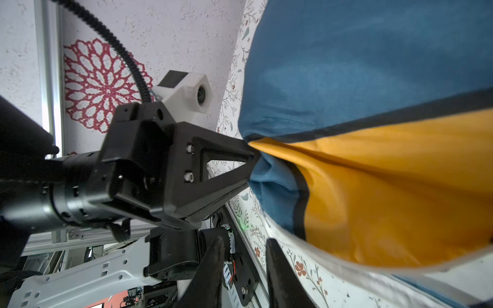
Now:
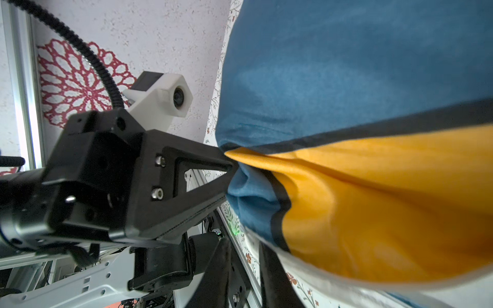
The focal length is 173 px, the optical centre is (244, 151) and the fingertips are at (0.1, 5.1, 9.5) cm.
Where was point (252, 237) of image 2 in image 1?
[272, 224]
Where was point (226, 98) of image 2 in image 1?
[252, 94]
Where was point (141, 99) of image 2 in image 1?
[169, 95]
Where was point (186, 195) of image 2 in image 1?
[213, 180]
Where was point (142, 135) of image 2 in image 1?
[173, 126]
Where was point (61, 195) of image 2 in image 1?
[116, 171]
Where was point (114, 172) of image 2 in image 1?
[153, 156]
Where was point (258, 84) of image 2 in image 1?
[284, 81]
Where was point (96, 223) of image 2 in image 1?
[139, 199]
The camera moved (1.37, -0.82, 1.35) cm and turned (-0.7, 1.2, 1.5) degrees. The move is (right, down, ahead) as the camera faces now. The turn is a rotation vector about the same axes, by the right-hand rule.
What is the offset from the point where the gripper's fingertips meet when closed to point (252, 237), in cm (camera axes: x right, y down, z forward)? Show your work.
Match in image 1: (272, 224)
Lens distortion: small
Corrected for the turn = (272, 224) rotated by (0.7, -1.2, -1.5) degrees = (270, 221)
Disparity in x = 270 - 252 = 18 px
Pixels from centre = 270 - 244 = 26 px
Depth = (focal length * move right - pixels from centre * move ahead) / disparity = (173 * 1.37 - 26 * 1.35) / 18 = (237.01 - 35.1) / 18 = 201.91 / 18 = 11.2 cm
Right of the camera ~ 0.5 cm
Down from the camera ~ 5.2 cm
Offset = (right, down, depth) - fingertips = (0.5, 5.2, 11.2) - (0.1, 5.1, 9.5) = (0.4, 0.1, 1.7) cm
Is that point where the fingertips would close? maybe
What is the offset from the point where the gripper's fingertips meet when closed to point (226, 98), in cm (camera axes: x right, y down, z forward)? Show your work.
Match in image 1: (252, 94)
Lens distortion: small
Corrected for the turn = (252, 94) rotated by (0.7, -1.2, -1.5) degrees = (247, 92)
Disparity in x = 247 - 226 = 21 px
Pixels from centre = 247 - 244 = 3 px
Depth = (focal length * move right - pixels from centre * move ahead) / disparity = (173 * 1.37 - 3 * 1.35) / 21 = (237.01 - 4.05) / 21 = 232.96 / 21 = 11.1 cm
Right of the camera ~ -1.1 cm
Down from the camera ~ -3.2 cm
Offset = (right, down, depth) - fingertips = (-1.1, -3.2, 11.1) - (0.1, 5.1, 9.5) = (-1.2, -8.3, 1.6) cm
Is that point where the fingertips would close? no
